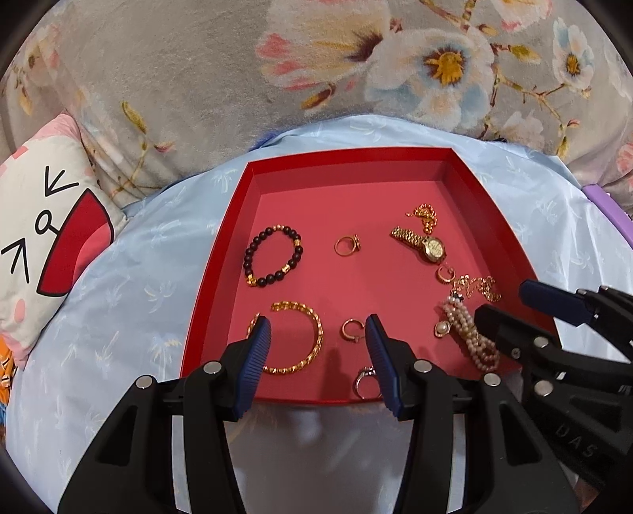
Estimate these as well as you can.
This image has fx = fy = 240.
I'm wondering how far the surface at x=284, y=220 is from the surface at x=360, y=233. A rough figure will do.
They're about 3 in apart.
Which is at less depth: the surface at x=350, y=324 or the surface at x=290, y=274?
It looks like the surface at x=350, y=324 is nearer.
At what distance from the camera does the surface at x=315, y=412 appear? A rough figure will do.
The camera is 5 in from the surface at x=315, y=412.
